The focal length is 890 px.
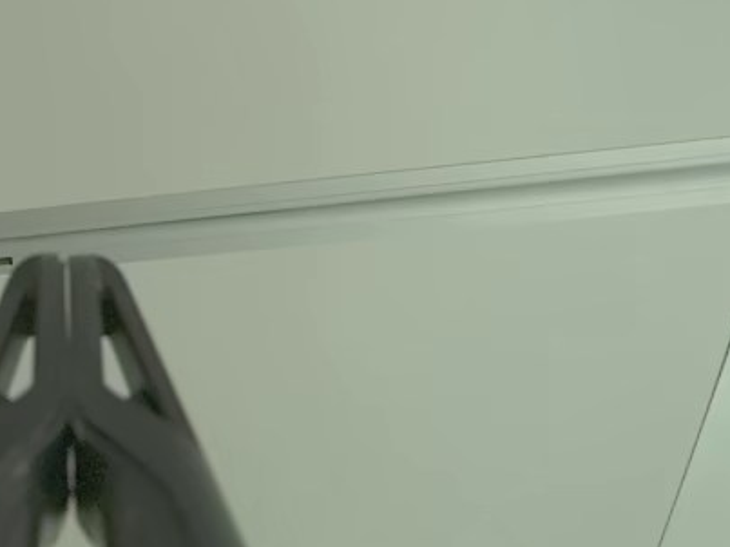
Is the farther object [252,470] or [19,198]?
[252,470]

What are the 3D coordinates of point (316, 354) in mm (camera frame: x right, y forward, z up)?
(-50, 932, -82)

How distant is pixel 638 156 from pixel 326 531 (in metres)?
0.53

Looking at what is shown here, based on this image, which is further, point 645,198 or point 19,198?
point 645,198

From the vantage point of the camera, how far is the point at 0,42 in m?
0.65

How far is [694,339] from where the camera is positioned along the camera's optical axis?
42.56 inches

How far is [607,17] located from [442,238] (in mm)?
236

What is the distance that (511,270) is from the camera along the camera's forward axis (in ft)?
3.10

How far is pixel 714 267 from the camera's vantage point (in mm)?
1025

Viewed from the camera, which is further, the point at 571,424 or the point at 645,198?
the point at 571,424

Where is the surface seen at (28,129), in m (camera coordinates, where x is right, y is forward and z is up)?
(-0.273, 0.697, 0.120)

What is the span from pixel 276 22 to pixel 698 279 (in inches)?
21.23

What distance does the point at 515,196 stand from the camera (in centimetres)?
89.4

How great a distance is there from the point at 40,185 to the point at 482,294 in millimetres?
454

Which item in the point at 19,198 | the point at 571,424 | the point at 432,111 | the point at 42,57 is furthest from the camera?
the point at 571,424

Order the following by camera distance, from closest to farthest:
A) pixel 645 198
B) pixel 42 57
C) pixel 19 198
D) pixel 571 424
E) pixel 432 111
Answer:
pixel 42 57, pixel 19 198, pixel 432 111, pixel 645 198, pixel 571 424

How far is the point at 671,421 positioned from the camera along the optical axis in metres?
1.15

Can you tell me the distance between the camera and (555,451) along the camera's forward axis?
112.3 cm

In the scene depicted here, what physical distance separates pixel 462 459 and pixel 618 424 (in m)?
0.18

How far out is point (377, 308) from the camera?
922mm

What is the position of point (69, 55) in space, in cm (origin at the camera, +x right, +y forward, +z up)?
(-22.9, 67.5, 17.6)

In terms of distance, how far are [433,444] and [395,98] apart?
43.0 centimetres

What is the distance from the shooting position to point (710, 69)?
35.33 inches
